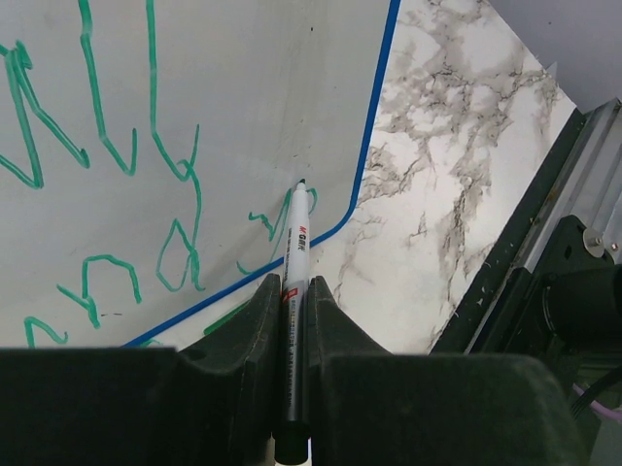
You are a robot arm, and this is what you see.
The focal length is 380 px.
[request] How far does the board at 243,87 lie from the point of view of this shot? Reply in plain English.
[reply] The depth of the board at 243,87 is 5 in.
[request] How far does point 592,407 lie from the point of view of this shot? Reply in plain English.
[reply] The depth of point 592,407 is 12 in.
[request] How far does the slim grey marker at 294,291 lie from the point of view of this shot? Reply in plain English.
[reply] The depth of the slim grey marker at 294,291 is 5 in.
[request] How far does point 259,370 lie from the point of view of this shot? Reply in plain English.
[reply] The depth of point 259,370 is 3 in.
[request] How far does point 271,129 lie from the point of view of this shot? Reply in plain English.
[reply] The depth of point 271,129 is 6 in.
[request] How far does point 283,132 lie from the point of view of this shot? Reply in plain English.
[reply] The depth of point 283,132 is 6 in.
